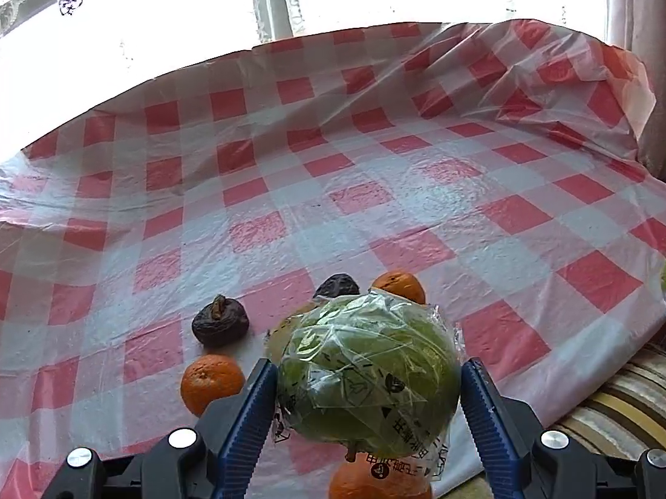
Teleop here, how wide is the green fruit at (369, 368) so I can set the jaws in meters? 0.052 metres.
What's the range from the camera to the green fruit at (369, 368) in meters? 0.092 metres.
